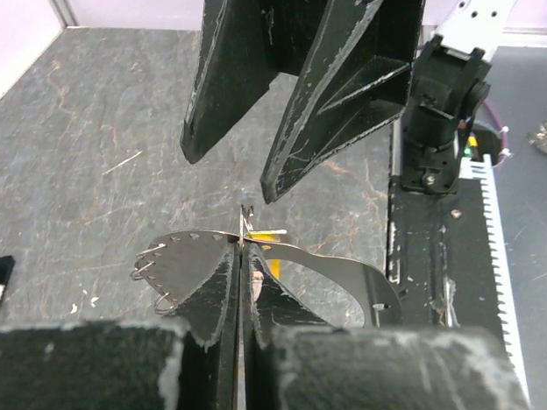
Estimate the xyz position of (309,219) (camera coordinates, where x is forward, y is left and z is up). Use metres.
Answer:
(0.493, -0.045, -0.019)

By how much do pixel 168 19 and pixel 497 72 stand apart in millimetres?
647

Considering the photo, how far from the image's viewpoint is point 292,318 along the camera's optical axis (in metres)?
0.08

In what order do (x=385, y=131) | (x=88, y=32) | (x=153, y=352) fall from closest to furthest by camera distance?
1. (x=153, y=352)
2. (x=385, y=131)
3. (x=88, y=32)

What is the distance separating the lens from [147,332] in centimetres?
3.2

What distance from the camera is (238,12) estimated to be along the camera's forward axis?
0.16 metres

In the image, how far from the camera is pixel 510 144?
553mm

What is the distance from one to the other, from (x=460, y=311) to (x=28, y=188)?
1.956ft

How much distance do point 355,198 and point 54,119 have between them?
0.52 metres

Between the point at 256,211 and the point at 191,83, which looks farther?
the point at 191,83

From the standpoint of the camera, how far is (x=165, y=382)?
0.03 meters

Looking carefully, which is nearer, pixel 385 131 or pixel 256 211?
pixel 256 211

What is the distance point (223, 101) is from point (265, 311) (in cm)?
11.4

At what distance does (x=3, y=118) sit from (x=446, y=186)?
2.391 ft

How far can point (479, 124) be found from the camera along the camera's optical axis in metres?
0.58

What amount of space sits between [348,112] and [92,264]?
41.4 cm

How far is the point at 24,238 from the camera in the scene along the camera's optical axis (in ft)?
1.60

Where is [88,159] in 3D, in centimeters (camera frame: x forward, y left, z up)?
(57.2, 29.1, 7.2)

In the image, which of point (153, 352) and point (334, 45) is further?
point (334, 45)

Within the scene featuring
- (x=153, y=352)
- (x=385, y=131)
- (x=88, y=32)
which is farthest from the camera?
(x=88, y=32)

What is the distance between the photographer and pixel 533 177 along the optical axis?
51.8 centimetres

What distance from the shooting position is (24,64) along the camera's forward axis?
2.409 ft

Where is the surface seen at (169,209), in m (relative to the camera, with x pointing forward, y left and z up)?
(0.510, 0.143, -0.007)
